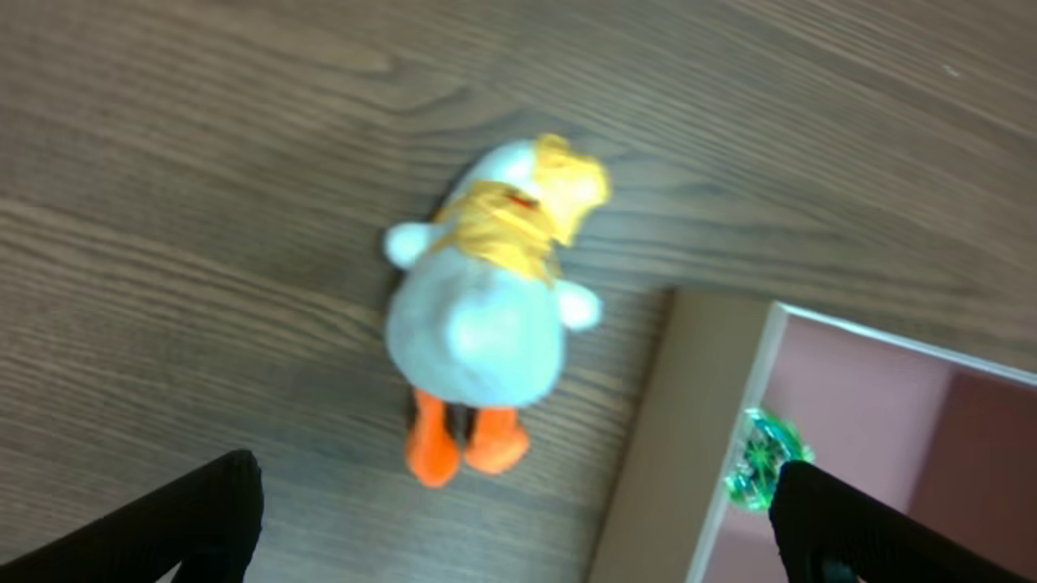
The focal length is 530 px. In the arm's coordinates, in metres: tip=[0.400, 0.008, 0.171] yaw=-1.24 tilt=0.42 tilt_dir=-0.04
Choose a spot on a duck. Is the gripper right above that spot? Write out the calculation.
Duck: at (488, 308)
Going straight down, the gripper lands at: (472, 361)
Gap right in the image ≈ 0.006 m
Gap up in the image ≈ 0.020 m
Image right, in the arm's axes = (cos(yaw), sin(yaw)) = (cos(-1.24), sin(-1.24)) = (0.325, -0.946)
Image up, in the arm's axes = (-sin(yaw), cos(yaw)) = (0.946, 0.325)
Move = gap right × image right + gap up × image up = 0.006 × (0.325, -0.946) + 0.020 × (0.946, 0.325) = (0.021, 0.001) m
New position = tip + move = (0.400, 0.008) + (0.021, 0.001) = (0.421, 0.009) m
Length of the move = √(0.021² + 0.001²) = 0.021 m
Lined up (within 0.02 m)? 0.021 ≥ 0.02, so no
